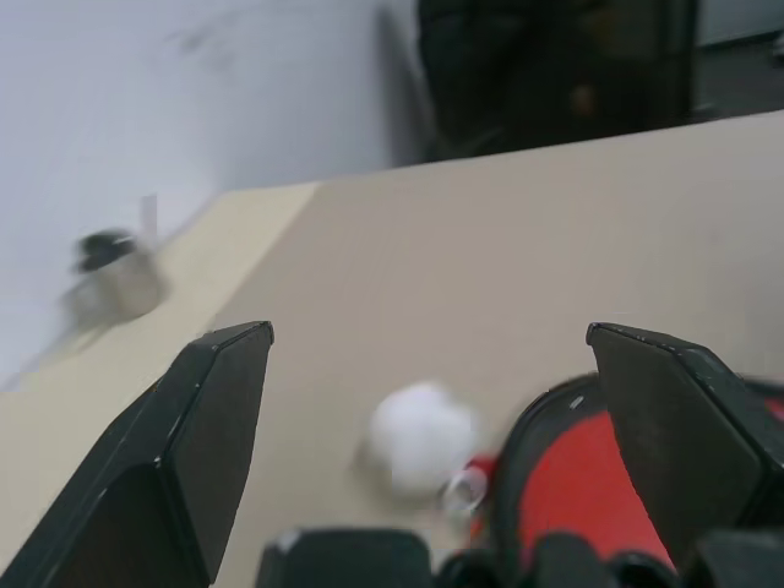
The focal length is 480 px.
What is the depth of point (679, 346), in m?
0.08
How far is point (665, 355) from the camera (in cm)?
7.6
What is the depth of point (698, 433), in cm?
6.8
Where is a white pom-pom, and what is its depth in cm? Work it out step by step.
Pixel: (423, 437)
Opposite edges: (384, 400), (453, 473)
Size in pixels = √((453 - 384)² + (473 - 400)²) = 100 px
Real size ≈ 5.8 cm
Depth = focal length · real size / size in pixels = 480 · 5.8 / 100 = 27.8 cm
